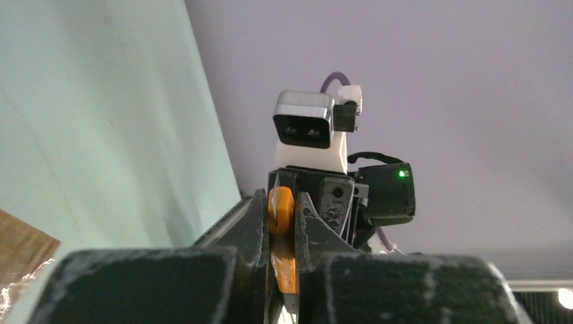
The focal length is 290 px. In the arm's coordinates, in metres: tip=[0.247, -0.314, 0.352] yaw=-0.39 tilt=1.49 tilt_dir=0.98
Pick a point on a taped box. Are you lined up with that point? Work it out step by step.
Taped box: at (28, 246)
Going straight down, the gripper lands: left of the picture
Error right in the picture ~ -0.015 m, after correcting for the viewing angle (in raw pixels, the point is right of the landing spot)
Error up in the picture ~ -0.015 m
Picture right, in the arm's axes = (cos(yaw), sin(yaw)) = (cos(-0.39), sin(-0.39)) = (0.925, -0.380)
Picture up, in the arm's axes = (-sin(yaw), cos(yaw)) = (0.380, 0.925)
Move = error right * picture right + error up * picture up = -0.015 * (0.925, -0.380) + (-0.015) * (0.380, 0.925) = (-0.020, -0.008) m
New position = tip + move = (0.247, -0.314) + (-0.020, -0.008) = (0.227, -0.322) m
Length of the move = sqrt((-0.020)**2 + (-0.008)**2) = 0.022 m
Lined up (within 0.02 m)? 0.022 >= 0.02, so no
